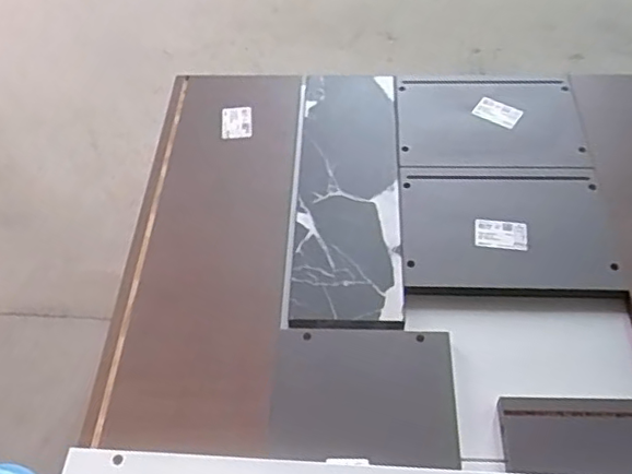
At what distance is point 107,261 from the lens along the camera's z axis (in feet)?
4.052

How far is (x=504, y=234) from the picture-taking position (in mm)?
792

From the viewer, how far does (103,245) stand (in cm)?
127.1

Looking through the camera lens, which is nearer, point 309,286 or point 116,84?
point 309,286

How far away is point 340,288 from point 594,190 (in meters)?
0.361

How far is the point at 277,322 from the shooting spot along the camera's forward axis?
2.384 feet

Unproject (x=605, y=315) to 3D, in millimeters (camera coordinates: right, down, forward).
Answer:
(328, 89, 737)

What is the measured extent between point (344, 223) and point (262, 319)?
0.165 meters

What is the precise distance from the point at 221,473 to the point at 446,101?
0.605m

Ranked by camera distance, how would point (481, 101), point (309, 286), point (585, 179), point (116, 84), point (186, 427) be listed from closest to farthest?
1. point (186, 427)
2. point (309, 286)
3. point (585, 179)
4. point (481, 101)
5. point (116, 84)

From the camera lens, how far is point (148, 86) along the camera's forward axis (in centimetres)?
158.8

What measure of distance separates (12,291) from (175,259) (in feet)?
1.939

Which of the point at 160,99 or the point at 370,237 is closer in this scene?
the point at 370,237

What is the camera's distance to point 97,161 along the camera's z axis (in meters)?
1.420

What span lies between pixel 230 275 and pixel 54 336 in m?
0.548

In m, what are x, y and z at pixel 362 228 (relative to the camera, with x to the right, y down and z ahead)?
(0.057, -0.010, 0.801)

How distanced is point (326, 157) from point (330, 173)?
0.030 meters

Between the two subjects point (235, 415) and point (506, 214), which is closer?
point (235, 415)

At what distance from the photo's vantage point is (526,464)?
60.8 centimetres

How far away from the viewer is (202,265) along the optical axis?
0.786m

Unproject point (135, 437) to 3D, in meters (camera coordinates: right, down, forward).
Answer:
(-0.179, 0.198, 0.643)

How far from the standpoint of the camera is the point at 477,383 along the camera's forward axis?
0.677 metres

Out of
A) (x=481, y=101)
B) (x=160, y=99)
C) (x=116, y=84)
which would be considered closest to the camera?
(x=481, y=101)
